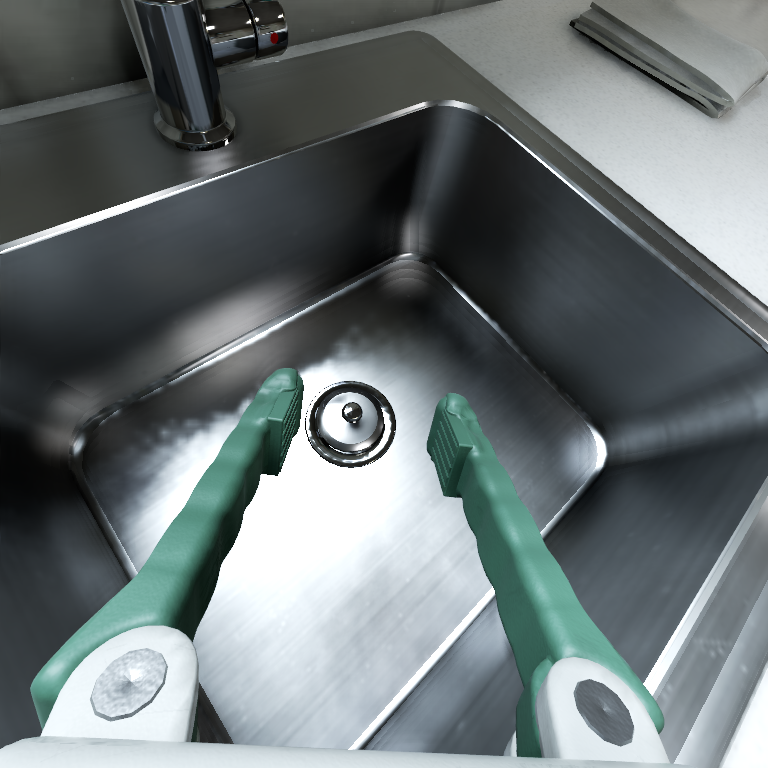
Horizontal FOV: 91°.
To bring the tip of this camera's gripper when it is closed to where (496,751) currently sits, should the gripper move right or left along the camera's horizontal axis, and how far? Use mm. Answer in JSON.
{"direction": "right", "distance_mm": 66}

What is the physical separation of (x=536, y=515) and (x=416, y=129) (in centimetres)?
38.2

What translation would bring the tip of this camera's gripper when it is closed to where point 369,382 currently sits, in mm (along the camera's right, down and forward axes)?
(-8, -16, 223)

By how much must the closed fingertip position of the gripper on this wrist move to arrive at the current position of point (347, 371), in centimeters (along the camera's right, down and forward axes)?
(-3.1, -2.8, 22.4)

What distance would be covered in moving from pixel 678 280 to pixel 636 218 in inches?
2.44

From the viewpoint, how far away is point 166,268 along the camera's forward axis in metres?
0.28

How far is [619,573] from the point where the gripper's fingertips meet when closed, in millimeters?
208

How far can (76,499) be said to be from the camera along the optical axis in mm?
300

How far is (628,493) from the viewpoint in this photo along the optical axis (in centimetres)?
32.5

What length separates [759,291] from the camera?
30.0 cm

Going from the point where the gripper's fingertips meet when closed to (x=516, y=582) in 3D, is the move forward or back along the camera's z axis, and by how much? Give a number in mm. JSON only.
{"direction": "back", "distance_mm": 80}

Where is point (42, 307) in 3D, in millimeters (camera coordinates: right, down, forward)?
(-220, -49, 242)

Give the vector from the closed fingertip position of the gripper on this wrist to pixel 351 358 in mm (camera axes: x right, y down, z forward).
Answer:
(-28, -42, 232)

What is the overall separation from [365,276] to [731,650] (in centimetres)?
42.3

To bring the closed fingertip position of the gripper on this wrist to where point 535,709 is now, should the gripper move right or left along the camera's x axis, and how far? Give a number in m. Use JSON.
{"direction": "right", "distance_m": 0.035}

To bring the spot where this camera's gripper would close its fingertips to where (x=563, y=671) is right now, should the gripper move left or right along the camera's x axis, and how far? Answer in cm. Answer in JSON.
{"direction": "right", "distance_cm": 4.0}

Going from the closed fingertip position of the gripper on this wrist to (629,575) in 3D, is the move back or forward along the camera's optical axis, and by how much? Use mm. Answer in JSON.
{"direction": "forward", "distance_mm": 62}

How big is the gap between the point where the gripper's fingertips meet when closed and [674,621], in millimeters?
186

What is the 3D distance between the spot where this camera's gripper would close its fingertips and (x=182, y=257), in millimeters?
209

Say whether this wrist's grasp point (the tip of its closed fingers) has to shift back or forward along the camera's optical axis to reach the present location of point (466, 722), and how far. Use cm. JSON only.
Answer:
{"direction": "forward", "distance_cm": 5.0}
